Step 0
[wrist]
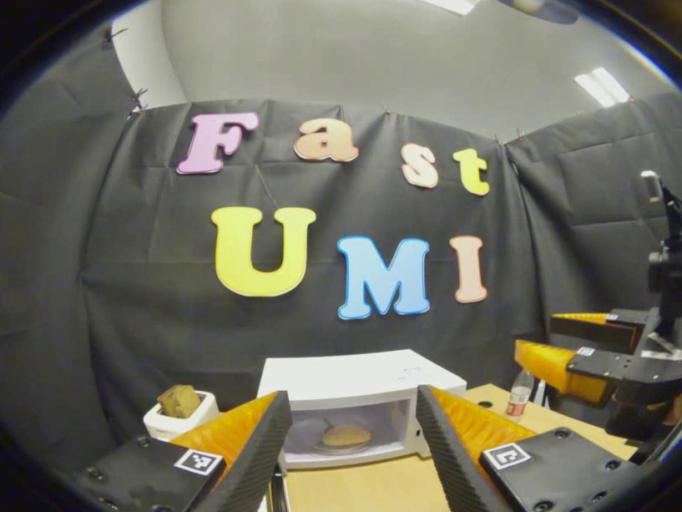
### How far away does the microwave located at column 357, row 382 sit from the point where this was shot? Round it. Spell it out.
Twenty inches.

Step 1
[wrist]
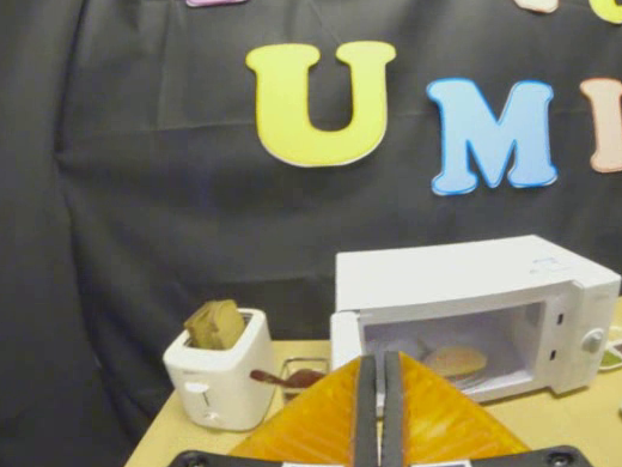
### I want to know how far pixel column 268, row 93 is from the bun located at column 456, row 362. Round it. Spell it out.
Twenty-nine inches.

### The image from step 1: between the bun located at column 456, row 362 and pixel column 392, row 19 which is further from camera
Pixel column 392, row 19.

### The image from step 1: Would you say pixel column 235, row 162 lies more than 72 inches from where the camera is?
No.

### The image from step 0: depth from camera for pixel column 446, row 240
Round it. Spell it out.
Forty-one inches.

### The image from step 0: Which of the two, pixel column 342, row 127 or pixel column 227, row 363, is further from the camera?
Pixel column 342, row 127.

